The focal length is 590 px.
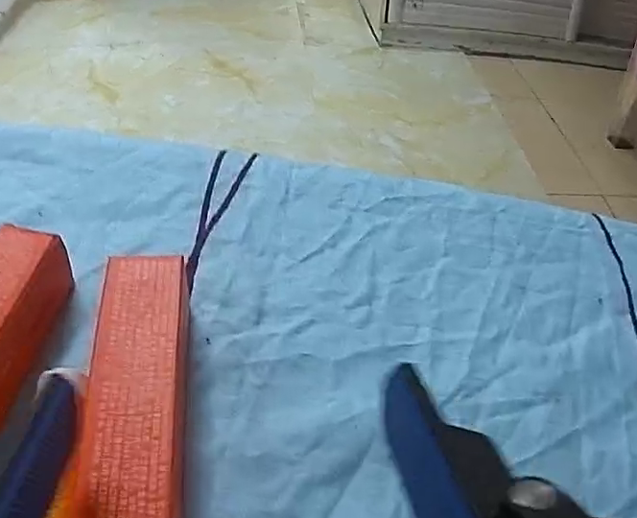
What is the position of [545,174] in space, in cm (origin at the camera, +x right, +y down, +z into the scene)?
(63.8, -22.7, 154.7)

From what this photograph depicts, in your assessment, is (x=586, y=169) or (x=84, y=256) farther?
(x=586, y=169)

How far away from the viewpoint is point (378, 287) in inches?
7.94

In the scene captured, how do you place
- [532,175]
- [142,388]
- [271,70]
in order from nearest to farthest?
[142,388]
[532,175]
[271,70]

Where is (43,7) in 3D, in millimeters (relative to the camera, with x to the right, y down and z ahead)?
(-1156, -1094, 2172)

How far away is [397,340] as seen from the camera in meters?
0.187

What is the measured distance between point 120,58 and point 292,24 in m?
0.657

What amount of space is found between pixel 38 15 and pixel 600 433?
2536 mm

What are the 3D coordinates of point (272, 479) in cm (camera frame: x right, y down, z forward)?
(-1.1, 5.9, 15.1)

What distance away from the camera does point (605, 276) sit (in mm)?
213

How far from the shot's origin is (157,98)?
1662 millimetres

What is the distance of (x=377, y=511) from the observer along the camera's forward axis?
0.481 ft

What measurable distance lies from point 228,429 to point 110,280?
0.055m

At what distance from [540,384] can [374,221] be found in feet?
0.287

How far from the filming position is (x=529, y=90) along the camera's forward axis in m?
1.868

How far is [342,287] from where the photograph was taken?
7.88 inches

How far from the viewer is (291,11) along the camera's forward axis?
2166 millimetres

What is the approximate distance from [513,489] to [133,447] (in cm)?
8.7

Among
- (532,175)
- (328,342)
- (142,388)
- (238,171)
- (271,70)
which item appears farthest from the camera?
(271,70)

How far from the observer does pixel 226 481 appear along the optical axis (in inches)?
5.86

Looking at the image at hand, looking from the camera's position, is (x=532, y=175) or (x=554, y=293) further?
(x=532, y=175)

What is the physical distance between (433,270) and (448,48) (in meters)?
2.022

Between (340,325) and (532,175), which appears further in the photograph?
(532,175)
